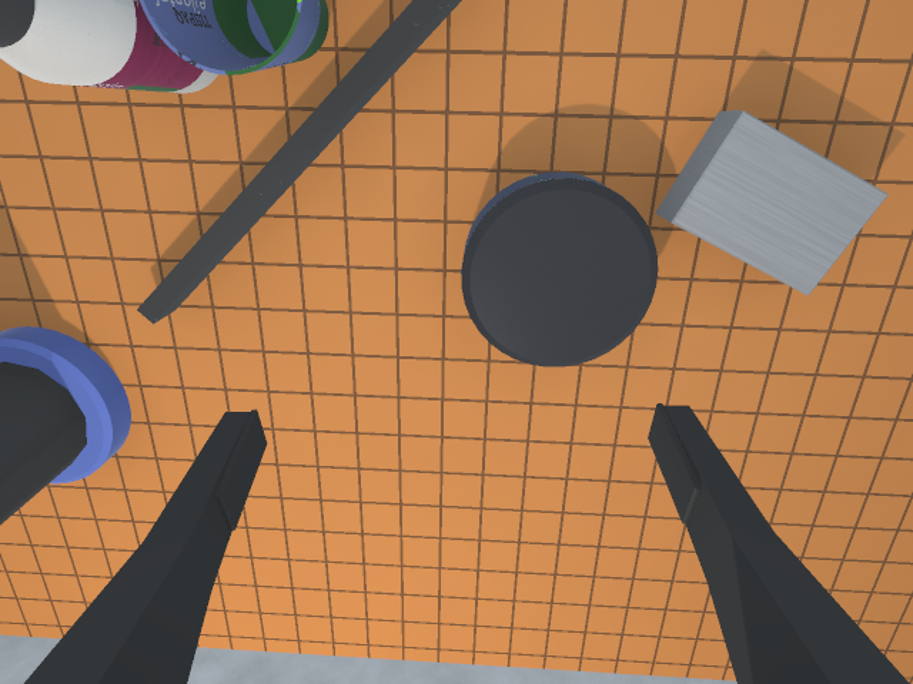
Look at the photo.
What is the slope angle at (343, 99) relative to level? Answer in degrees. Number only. 0
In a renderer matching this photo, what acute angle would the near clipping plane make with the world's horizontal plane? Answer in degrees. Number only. 23
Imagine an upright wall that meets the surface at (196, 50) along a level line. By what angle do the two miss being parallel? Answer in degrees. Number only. 8
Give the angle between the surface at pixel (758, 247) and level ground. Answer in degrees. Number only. 0
